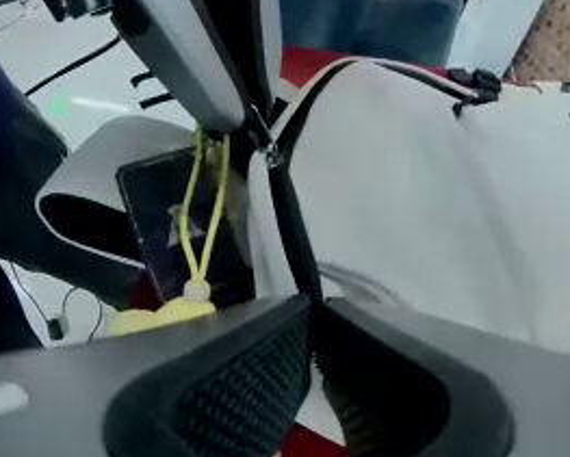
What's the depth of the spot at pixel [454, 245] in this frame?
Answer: I'd say 172 millimeters.
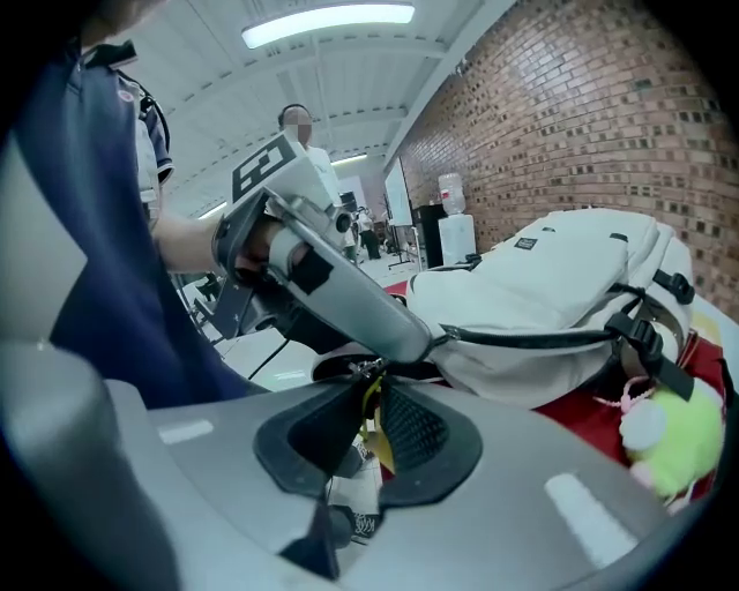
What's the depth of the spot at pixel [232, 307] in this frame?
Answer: I'd say 116 millimeters.
